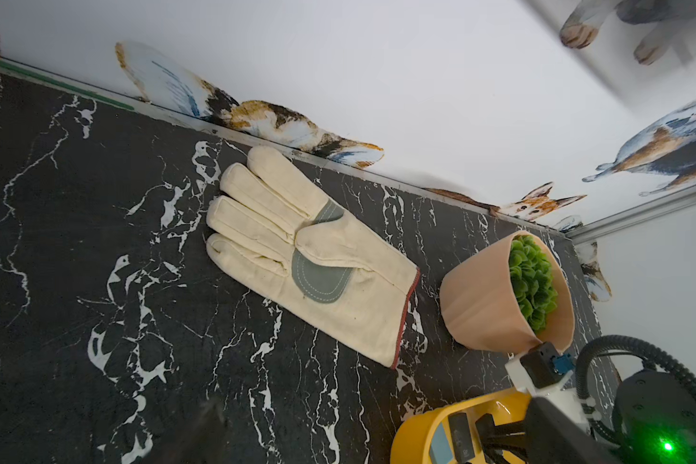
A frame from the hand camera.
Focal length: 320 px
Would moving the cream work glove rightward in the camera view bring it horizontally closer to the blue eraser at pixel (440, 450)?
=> Yes.
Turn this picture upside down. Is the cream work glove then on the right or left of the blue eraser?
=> Right.
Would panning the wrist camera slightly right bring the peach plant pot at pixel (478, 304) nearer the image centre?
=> Yes.
